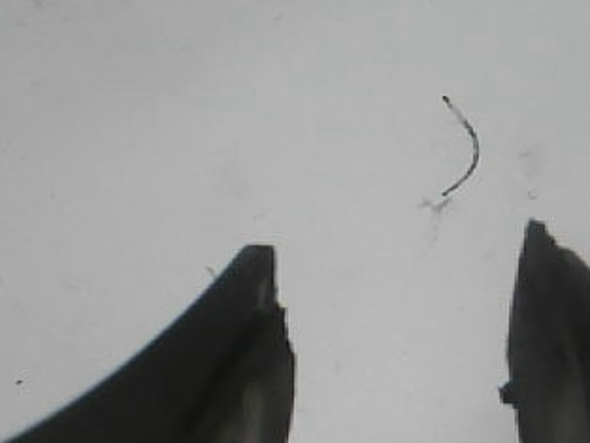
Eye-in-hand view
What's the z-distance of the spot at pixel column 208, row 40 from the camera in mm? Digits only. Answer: 385
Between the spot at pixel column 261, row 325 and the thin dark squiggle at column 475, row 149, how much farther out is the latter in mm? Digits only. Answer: 248
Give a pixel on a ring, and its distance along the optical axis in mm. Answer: ring not found
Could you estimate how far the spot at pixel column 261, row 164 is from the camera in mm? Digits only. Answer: 365
